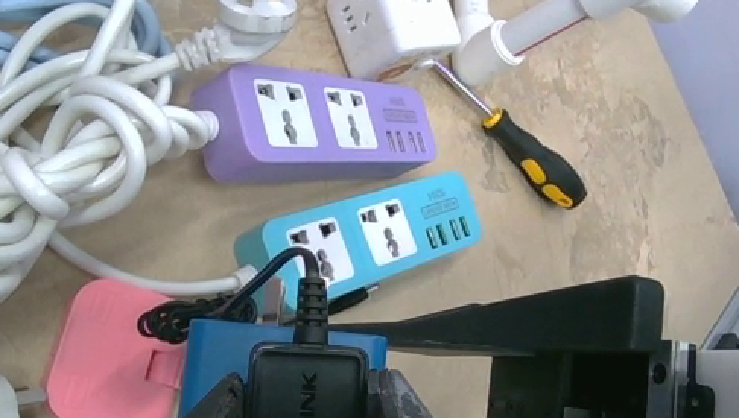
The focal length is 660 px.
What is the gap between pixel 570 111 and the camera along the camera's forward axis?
22.98 inches

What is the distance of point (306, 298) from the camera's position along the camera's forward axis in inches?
5.70

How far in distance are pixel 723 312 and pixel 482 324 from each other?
0.56 metres

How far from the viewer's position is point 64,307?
0.933 feet

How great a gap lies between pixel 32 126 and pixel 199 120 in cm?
8.3

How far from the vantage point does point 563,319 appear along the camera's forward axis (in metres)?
0.20

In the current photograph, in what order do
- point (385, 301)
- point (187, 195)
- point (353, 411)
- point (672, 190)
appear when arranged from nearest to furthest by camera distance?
1. point (353, 411)
2. point (187, 195)
3. point (385, 301)
4. point (672, 190)

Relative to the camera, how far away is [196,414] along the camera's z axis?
0.372ft

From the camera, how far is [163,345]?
291 mm

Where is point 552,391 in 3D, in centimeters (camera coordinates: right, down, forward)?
(6.5, 6.5, 22.8)

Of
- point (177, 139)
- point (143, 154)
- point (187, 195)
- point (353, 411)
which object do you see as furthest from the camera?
point (187, 195)

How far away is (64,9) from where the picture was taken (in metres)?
0.29

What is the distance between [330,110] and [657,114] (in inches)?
18.27

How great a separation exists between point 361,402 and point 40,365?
7.90 inches

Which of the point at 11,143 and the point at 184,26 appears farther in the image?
the point at 184,26

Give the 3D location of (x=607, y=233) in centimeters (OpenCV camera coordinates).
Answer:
(20.6, 2.2, 57.2)

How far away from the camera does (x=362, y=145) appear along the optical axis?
0.36 meters

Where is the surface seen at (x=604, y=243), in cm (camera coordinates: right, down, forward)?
(20.0, 3.1, 56.3)

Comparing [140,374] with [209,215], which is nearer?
[140,374]

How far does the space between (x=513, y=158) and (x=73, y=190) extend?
0.35 meters

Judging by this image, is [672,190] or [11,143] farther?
[672,190]

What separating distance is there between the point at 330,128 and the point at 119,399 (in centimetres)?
16.8

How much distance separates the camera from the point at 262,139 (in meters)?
0.30
